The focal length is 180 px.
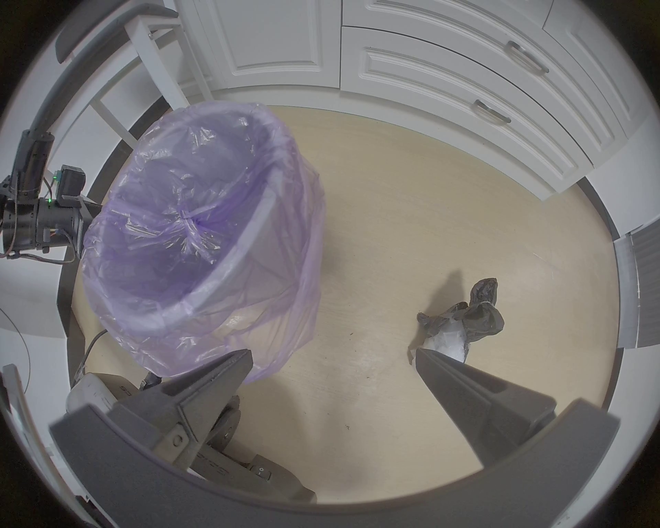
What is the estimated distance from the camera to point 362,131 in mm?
431

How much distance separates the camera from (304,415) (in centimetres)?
27.0

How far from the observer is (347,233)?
0.35 m

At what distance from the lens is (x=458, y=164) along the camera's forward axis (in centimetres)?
40.6

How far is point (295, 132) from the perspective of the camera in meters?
0.43

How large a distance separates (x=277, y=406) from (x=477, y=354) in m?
0.42

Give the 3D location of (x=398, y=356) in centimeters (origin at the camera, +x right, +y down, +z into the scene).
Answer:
(12.8, 16.9, 29.6)

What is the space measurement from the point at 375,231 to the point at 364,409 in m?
0.35

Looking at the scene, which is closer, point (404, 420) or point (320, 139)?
point (404, 420)

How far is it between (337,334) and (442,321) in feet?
0.61

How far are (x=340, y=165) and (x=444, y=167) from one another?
0.29 metres

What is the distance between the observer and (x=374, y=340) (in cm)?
30.4

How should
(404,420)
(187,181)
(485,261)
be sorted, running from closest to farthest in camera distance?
(187,181), (404,420), (485,261)

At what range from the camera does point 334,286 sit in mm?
330

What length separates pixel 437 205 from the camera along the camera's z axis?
0.37 metres

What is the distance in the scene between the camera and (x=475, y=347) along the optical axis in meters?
0.29

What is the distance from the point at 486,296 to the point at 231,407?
1.551 ft

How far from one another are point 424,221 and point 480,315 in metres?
0.23

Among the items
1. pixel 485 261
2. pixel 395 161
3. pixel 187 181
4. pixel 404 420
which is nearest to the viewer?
pixel 187 181

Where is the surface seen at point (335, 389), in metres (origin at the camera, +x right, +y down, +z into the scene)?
(0.010, 0.225, 0.283)

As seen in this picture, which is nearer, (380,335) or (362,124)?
(380,335)

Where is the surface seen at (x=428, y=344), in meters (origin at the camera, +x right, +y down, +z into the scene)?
(0.166, 0.135, 0.264)

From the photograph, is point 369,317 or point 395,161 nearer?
point 369,317
